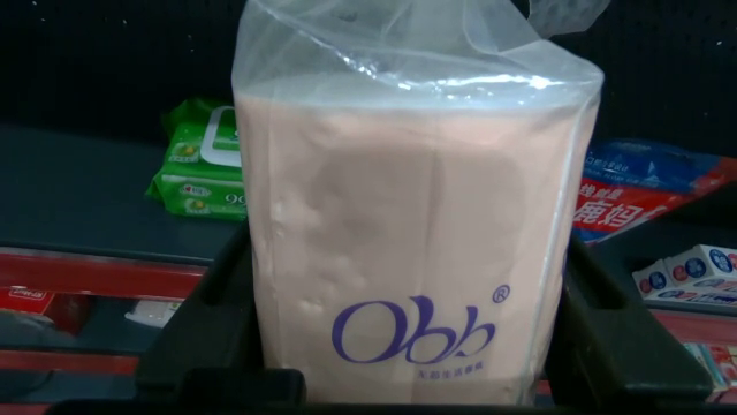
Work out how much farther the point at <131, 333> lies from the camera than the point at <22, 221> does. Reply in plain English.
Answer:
Relative to the point at <22, 221>, the point at <131, 333> is further back by 0.345 meters.
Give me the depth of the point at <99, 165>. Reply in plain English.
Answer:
In camera coordinates, the point at <99, 165> has a depth of 0.396 meters.
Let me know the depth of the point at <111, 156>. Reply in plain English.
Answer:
The camera is separated from the point at <111, 156> by 0.405 meters.
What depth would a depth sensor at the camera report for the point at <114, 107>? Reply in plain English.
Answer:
The z-distance from the camera to the point at <114, 107> is 0.392 meters.
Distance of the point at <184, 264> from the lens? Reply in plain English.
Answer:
Measured from the camera, the point at <184, 264> is 0.362 meters away.
